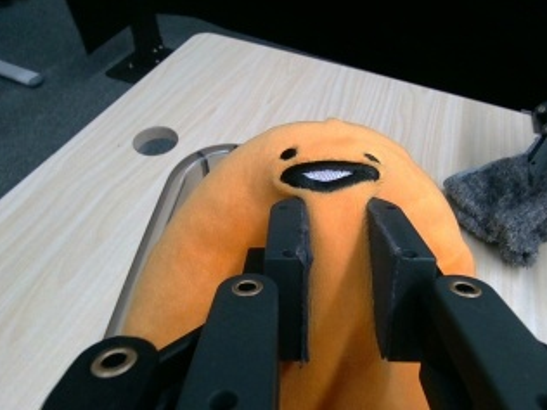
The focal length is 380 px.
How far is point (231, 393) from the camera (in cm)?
4.9
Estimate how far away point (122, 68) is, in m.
1.641
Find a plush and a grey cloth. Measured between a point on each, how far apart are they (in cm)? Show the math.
Plush: at (328, 163), depth ≈ 11.1 cm
Grey cloth: at (516, 211), depth ≈ 32.9 cm
Offset in the image plane ≈ 18.4 cm
Depth offset = 32.9 - 11.1 = 21.8 cm
Total distance = √(offset in the image plane² + depth offset²) = √(18.4² + 21.8²) = 28.5 cm
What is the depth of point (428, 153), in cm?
44.3
